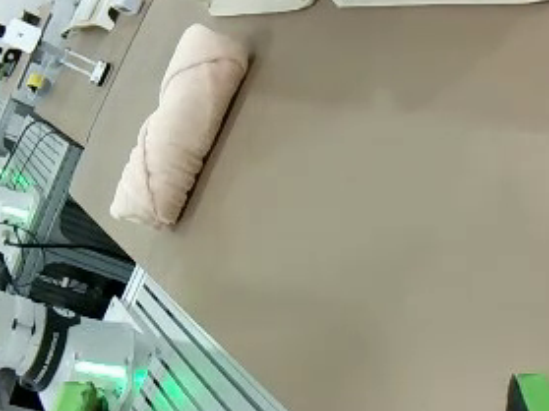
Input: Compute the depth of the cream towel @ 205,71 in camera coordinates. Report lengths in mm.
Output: 689 millimeters
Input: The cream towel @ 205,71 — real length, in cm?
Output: 20.9 centimeters
